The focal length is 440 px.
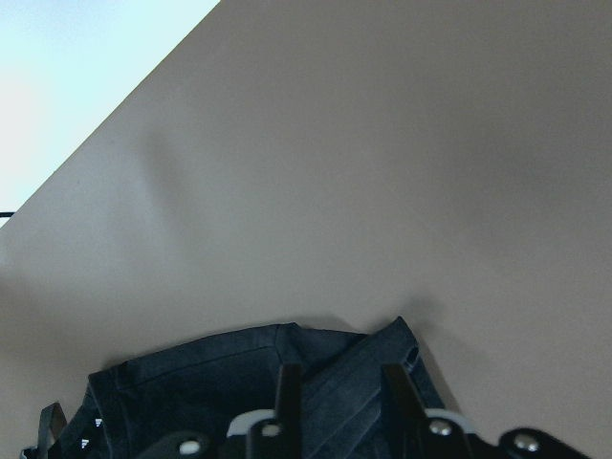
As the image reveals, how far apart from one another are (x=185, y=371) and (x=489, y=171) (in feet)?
0.72

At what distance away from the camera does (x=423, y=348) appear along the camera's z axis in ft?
0.80

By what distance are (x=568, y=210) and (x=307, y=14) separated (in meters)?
0.20

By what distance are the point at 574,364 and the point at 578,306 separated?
2.9 cm

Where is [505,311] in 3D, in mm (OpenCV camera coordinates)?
(106, 45, 237)

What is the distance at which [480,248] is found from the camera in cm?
25.1

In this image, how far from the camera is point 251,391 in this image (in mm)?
263

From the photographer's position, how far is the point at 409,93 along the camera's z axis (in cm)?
27.7

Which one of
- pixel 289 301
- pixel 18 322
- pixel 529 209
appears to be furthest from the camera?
pixel 18 322

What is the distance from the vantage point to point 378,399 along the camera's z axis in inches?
8.58

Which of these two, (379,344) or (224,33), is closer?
(379,344)

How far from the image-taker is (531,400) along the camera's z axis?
22.0cm

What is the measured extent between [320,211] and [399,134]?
0.07 meters

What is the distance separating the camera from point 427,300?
9.94 inches

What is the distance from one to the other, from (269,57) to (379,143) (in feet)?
0.32

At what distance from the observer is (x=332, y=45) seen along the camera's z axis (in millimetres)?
291

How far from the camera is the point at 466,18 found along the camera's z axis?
0.27 metres

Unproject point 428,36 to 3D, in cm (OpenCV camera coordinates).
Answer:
(7.5, -11.8, 27.3)

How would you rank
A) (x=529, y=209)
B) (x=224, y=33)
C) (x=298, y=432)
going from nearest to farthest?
(x=298, y=432) < (x=529, y=209) < (x=224, y=33)

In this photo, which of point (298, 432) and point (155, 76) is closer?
point (298, 432)

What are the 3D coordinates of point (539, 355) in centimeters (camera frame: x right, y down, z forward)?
(11.8, 6.5, 22.4)

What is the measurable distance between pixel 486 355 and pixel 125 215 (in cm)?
25.8

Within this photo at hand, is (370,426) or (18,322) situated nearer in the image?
(370,426)
